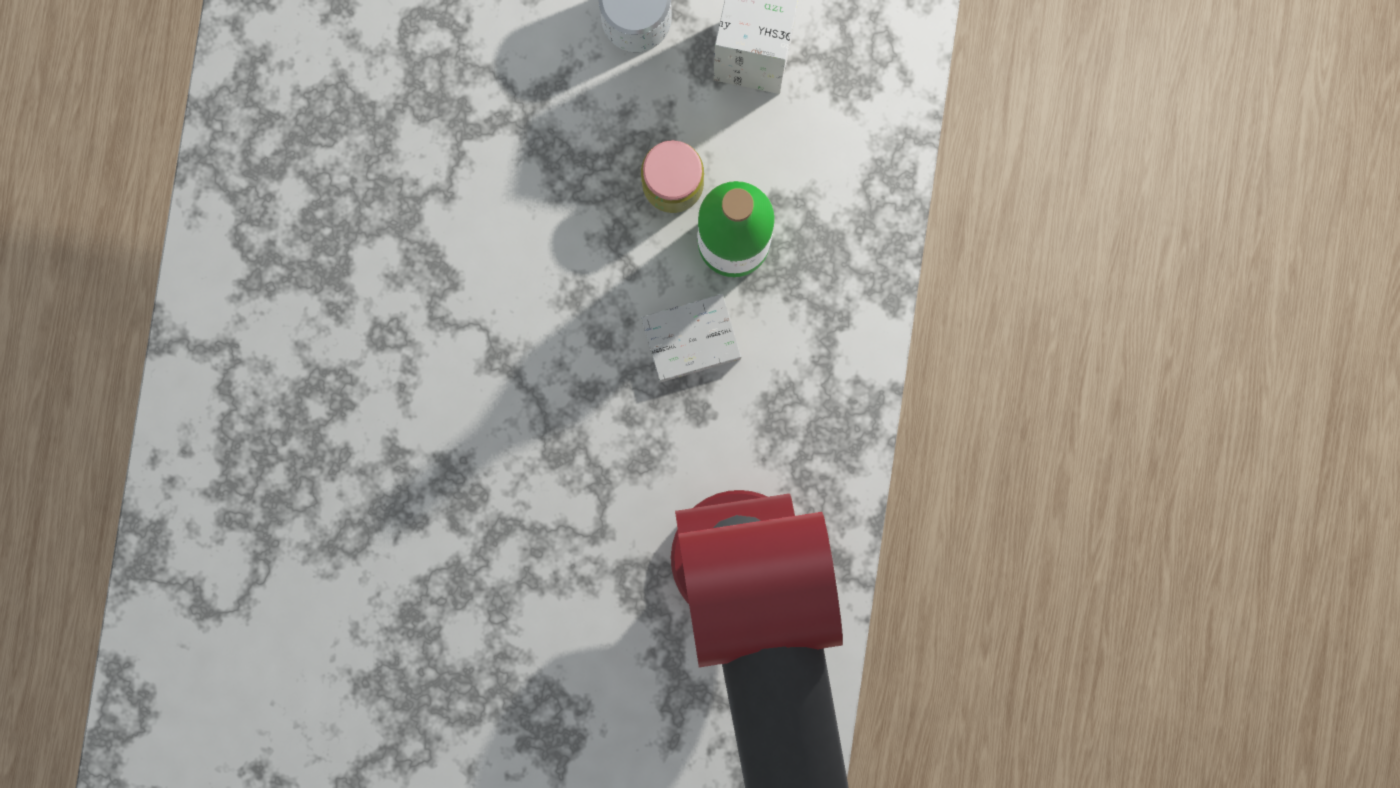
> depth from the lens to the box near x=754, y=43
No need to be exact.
Approximately 3.2 m.
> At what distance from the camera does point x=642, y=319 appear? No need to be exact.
Approximately 3.4 m.
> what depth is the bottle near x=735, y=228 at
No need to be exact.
Approximately 3.2 m.
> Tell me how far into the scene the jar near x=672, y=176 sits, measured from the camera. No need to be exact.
Approximately 3.3 m.
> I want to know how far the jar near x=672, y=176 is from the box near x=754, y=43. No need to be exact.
Approximately 0.2 m.
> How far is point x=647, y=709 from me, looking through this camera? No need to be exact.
Approximately 3.4 m.
